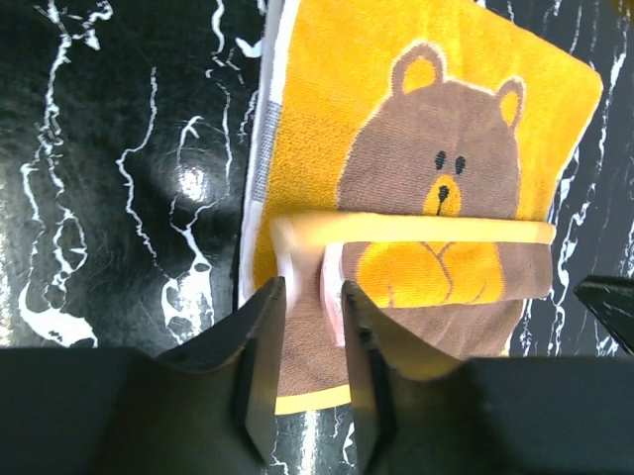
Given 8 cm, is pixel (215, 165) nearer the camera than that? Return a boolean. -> false
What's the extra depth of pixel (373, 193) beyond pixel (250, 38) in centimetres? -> By about 4.0 cm.
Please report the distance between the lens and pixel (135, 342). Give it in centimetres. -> The depth is 18.2 cm.
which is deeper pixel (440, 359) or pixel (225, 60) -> Pixel (225, 60) lies farther out.
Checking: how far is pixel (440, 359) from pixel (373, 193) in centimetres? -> ~14.9 cm
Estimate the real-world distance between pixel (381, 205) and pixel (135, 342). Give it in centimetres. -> approx 14.7 cm
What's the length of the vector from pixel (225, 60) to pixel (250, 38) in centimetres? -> 1.6 cm or so.
